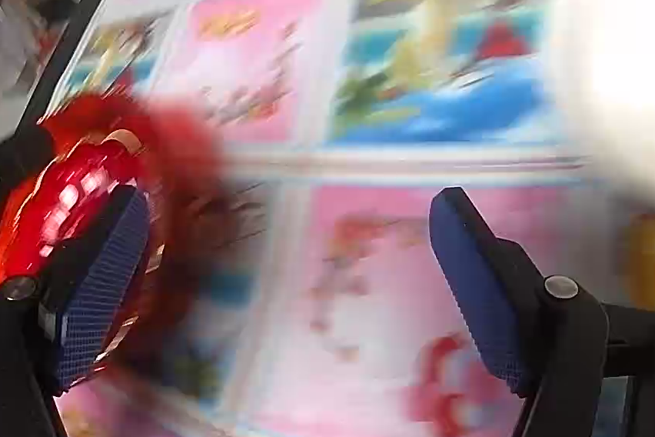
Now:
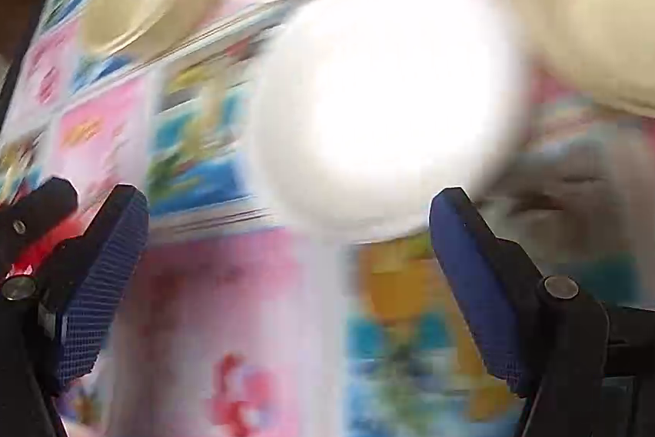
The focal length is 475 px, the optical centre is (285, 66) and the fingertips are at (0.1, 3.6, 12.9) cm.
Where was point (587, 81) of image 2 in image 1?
out of view
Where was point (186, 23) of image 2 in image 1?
out of view
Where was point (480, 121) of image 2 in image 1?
out of view
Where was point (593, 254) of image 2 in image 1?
out of view
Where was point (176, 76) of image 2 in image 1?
out of view
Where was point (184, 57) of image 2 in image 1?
out of view
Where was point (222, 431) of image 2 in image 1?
[425, 429]
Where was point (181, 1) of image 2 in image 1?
out of view
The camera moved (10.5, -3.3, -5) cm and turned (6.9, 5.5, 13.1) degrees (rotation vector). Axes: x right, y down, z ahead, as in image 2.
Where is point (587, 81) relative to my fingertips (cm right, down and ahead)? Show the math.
Match in image 1: out of view, so can't triangulate
Depth: about 14.3 cm
Right of the camera: about 10.7 cm
Down from the camera: about 0.5 cm
Offset = (right, down, depth) - fingertips = (10.7, 0.5, 14.3) - (0.1, 3.6, 12.9) = (10.6, -3.1, 1.4) cm
Between the fingers? no
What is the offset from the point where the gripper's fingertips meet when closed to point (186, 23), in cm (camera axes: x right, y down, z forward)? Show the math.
Match in image 1: out of view, so can't triangulate
Depth: about 36.4 cm
Right of the camera: about -7.7 cm
Down from the camera: about -3.4 cm
Offset = (right, down, depth) - fingertips = (-7.7, -3.4, 36.4) - (0.1, 3.6, 12.9) = (-7.8, -7.0, 23.5) cm
Between the fingers? no
